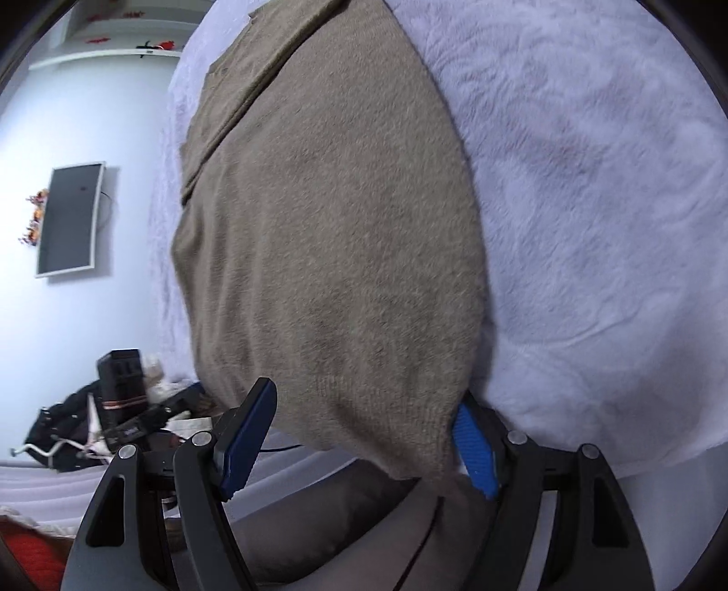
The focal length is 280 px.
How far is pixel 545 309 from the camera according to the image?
87 millimetres

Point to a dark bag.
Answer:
(68, 436)

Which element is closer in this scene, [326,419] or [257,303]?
[326,419]

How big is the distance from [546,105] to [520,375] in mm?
111

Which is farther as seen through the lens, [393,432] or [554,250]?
[393,432]

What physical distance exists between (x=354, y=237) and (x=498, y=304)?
0.076 m

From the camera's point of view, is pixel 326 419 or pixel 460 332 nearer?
pixel 460 332

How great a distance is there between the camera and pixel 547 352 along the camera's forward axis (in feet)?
0.294

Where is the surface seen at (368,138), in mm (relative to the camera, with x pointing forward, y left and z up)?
(125, -6, 88)

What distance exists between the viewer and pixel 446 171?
0.104 metres

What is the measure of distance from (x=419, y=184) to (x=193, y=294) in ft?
1.178

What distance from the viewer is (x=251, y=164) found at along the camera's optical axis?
205 mm

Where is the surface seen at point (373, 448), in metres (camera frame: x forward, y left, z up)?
(0.148, -0.009, -0.080)

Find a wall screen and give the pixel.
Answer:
(68, 218)

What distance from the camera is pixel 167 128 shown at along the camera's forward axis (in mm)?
661

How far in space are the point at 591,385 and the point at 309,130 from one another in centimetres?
20.2

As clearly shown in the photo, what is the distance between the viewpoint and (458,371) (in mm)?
108

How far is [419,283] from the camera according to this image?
11.8 cm

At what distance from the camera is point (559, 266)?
0.081 metres
